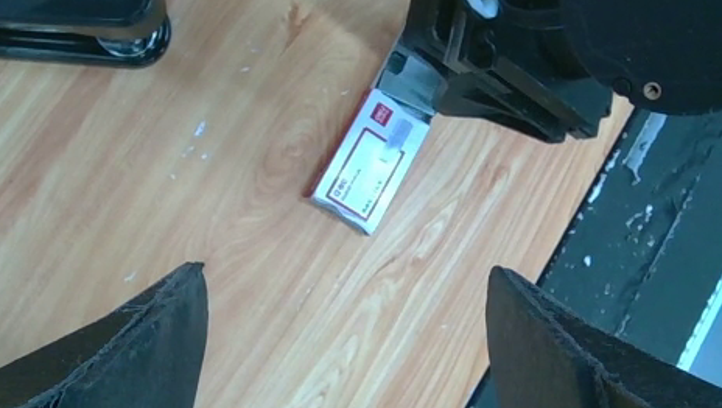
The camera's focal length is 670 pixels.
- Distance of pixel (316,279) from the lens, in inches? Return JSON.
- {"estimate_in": 14.1}
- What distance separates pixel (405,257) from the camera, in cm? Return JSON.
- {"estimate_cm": 37.5}
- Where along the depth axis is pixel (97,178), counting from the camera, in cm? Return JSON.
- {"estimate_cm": 31.8}
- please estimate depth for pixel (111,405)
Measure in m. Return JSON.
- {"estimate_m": 0.088}
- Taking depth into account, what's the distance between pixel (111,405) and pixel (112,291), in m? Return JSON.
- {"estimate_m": 0.249}
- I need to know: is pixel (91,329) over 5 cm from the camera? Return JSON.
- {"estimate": true}
